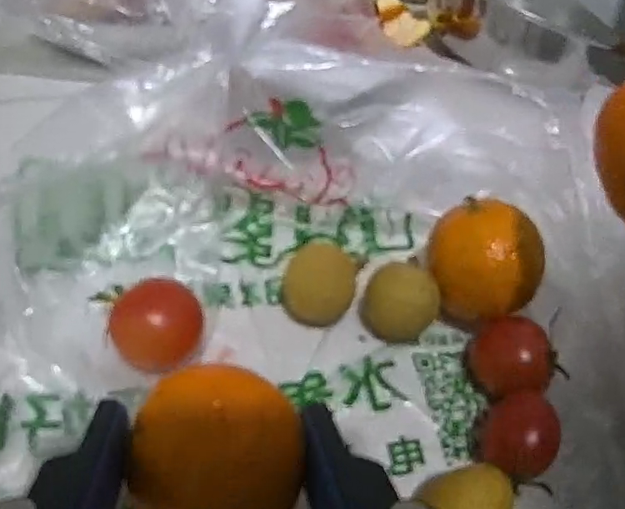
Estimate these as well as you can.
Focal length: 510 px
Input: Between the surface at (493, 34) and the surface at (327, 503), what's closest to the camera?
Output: The surface at (327, 503)
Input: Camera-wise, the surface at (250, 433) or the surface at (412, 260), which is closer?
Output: The surface at (250, 433)
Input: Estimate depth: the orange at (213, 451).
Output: 9.3 centimetres
